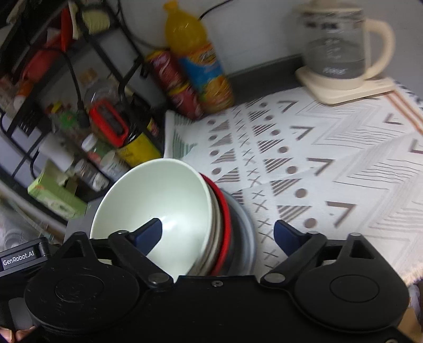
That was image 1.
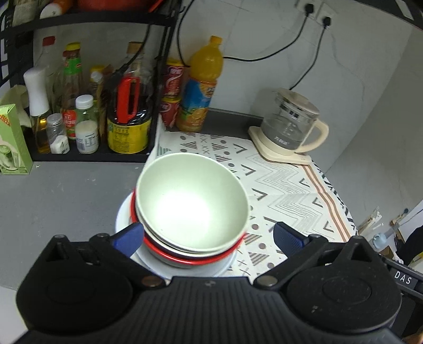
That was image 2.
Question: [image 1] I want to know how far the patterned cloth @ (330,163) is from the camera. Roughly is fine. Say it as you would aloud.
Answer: two hundred sixty-eight millimetres

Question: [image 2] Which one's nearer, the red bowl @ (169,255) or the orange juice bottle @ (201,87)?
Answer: the red bowl

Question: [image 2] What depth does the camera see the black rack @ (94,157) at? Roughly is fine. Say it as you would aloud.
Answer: three hundred eighty-eight millimetres

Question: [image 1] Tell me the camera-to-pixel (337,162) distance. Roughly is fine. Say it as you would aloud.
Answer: two hundred sixty-five millimetres

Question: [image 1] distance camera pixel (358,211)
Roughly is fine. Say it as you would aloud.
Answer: two hundred thirteen millimetres

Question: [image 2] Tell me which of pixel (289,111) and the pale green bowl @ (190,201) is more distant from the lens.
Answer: pixel (289,111)

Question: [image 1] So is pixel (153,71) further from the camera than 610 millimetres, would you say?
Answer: no

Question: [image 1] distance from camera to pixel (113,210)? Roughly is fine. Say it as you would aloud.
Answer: two hundred seventeen millimetres

